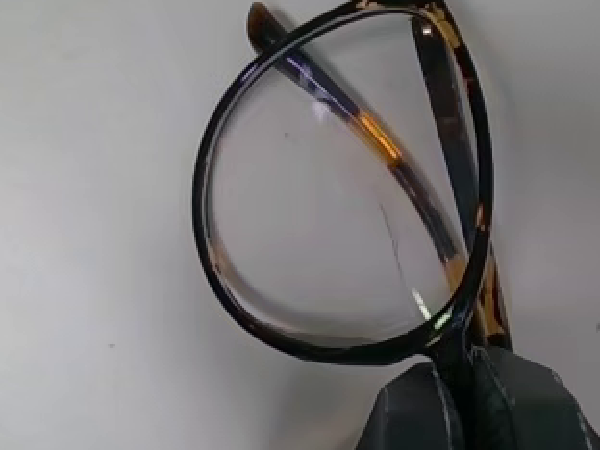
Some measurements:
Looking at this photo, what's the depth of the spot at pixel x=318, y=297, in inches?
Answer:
4.7 inches
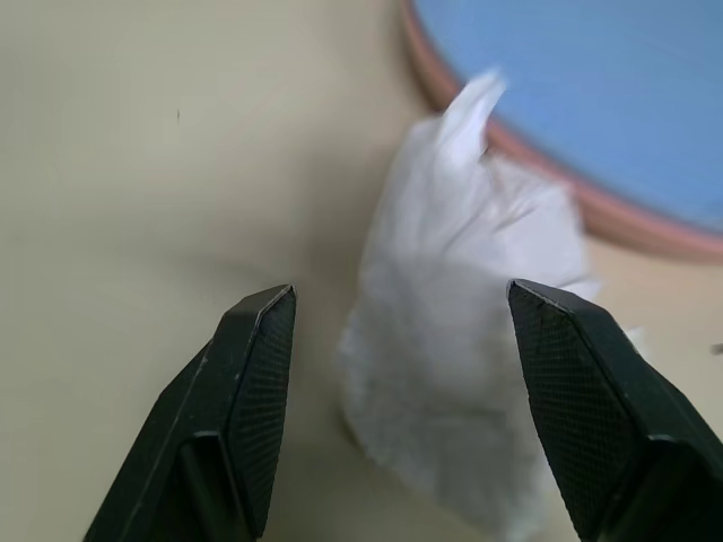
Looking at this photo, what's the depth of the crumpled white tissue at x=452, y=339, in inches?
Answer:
3.9 inches
